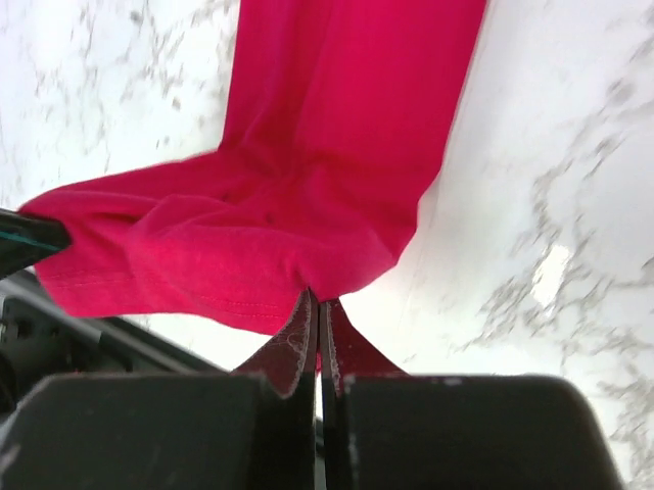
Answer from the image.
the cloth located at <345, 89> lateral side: right
